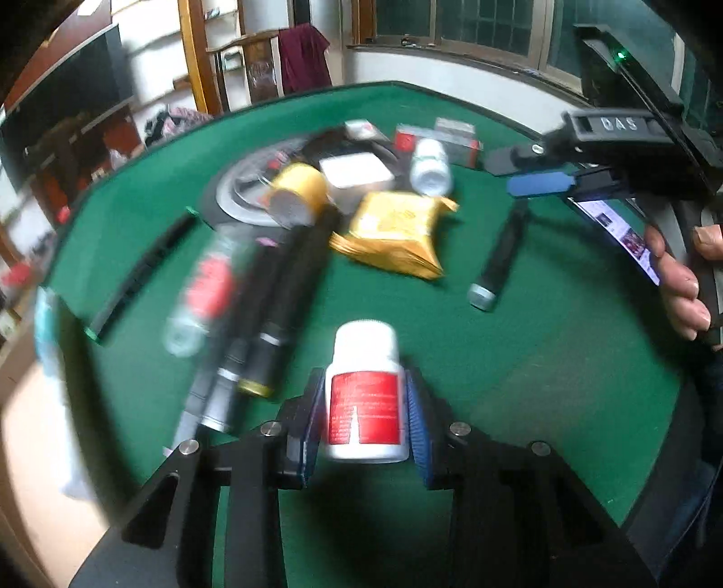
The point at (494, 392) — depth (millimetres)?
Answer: Roughly 131 millimetres.
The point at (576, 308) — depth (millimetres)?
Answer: Roughly 159 millimetres.
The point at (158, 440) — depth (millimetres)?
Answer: Roughly 114 millimetres.
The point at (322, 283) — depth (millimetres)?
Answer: Roughly 175 millimetres.
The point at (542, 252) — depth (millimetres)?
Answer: Roughly 191 millimetres.
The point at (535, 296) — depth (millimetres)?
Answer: Roughly 165 millimetres.
